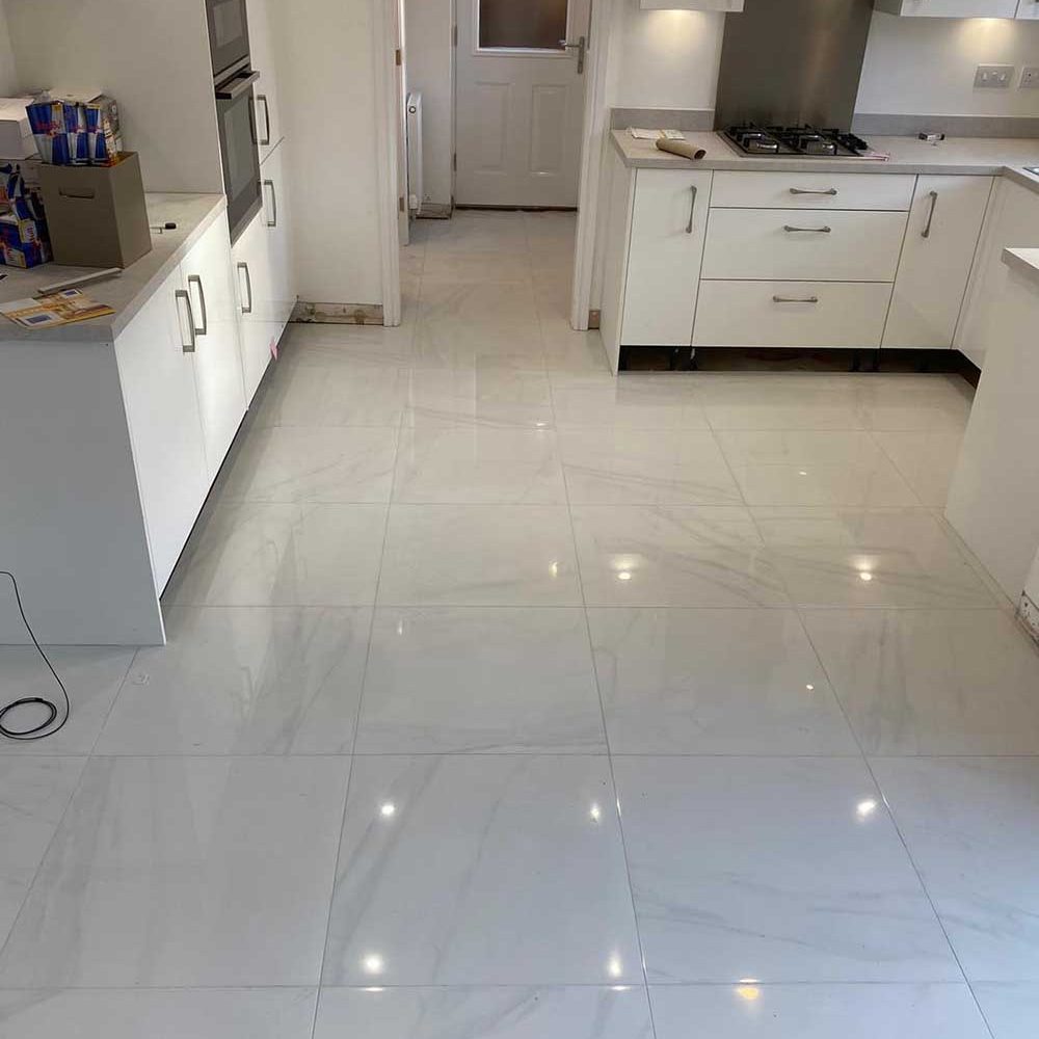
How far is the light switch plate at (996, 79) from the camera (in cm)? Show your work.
Edge pixels: (973, 77), (1013, 77)
Physical span ≈ 16.2 cm
Apparent span = 1013 − 973 = 40 px
Focal length ≈ 1030 px
Distance from the camera = focal length × physical span ÷ apparent span = 1030 × 16.2 ÷ 40 = 417.1 cm
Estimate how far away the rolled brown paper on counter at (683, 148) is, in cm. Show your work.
Edge pixels: (656, 140), (705, 155)
Physical span ≈ 18.9 cm
Apparent span = √((705 − 656)² + (155 − 140)²) = 51 px
Distance from the camera = focal length × physical span ÷ apparent span = 1030 × 18.9 ÷ 51 = 381.7 cm
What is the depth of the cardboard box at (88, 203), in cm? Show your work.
Edge pixels: (88, 165), (103, 268)
Physical span ≈ 24.3 cm
Apparent span = √((103 − 88)² + (268 − 165)²) = 104 px
Distance from the camera = focal length × physical span ÷ apparent span = 1030 × 24.3 ÷ 104 = 240.7 cm
